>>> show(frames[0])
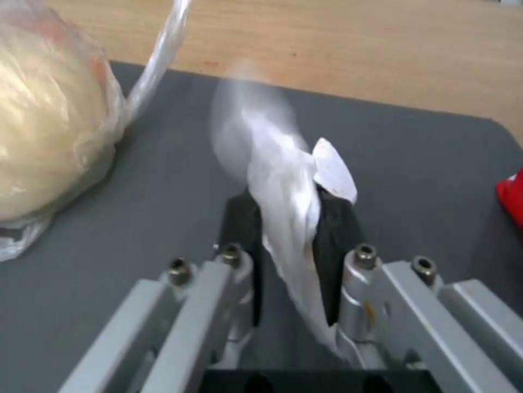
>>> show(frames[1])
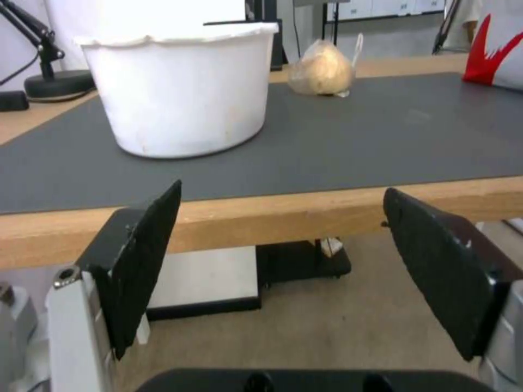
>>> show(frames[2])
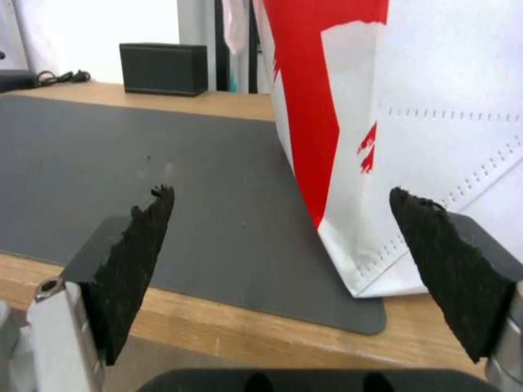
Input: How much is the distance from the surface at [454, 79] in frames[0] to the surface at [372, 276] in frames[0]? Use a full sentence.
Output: The direct distance between the surface at [454, 79] in frames[0] and the surface at [372, 276] in frames[0] works out to 27.2 cm.
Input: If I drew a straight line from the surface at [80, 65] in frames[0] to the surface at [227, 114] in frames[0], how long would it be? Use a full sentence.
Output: The actual distance between the surface at [80, 65] in frames[0] and the surface at [227, 114] in frames[0] is close to 9.2 cm.
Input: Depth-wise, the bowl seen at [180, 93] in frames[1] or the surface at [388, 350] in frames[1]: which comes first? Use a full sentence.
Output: Of the bowl seen at [180, 93] in frames[1] and the surface at [388, 350] in frames[1], nearest the camera position is the bowl seen at [180, 93] in frames[1].
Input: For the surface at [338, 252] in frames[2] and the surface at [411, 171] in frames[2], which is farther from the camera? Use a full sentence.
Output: From the camera's viewpoint, the farther of the surface at [338, 252] in frames[2] and the surface at [411, 171] in frames[2] is the surface at [338, 252] in frames[2].
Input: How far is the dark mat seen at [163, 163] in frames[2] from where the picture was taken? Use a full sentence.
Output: The dark mat seen at [163, 163] in frames[2] is at a depth of 37.9 cm.
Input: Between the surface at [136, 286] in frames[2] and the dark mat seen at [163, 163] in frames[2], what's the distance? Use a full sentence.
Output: The actual distance between the surface at [136, 286] in frames[2] and the dark mat seen at [163, 163] in frames[2] is close to 30.4 cm.
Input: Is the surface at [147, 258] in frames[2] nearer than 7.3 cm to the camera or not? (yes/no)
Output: No.
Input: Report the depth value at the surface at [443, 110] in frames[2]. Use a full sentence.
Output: The camera's distance to the surface at [443, 110] in frames[2] comes out to 16.4 cm.
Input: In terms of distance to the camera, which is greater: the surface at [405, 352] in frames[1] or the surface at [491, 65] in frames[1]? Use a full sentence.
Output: Looking at the surface at [405, 352] in frames[1] and the surface at [491, 65] in frames[1], the one further back is the surface at [405, 352] in frames[1].
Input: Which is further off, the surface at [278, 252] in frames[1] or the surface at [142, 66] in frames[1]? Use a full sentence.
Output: Seen from the camera, of the surface at [278, 252] in frames[1] and the surface at [142, 66] in frames[1] the further one is the surface at [278, 252] in frames[1].
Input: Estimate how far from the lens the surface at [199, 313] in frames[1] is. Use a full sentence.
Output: The surface at [199, 313] in frames[1] sits 118.0 cm from the camera.
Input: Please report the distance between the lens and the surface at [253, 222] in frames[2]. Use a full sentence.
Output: In camera coordinates, the surface at [253, 222] in frames[2] has a depth of 27.8 cm.
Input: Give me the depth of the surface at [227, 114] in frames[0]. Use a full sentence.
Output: The surface at [227, 114] in frames[0] appears at a camera distance of 19.9 cm.
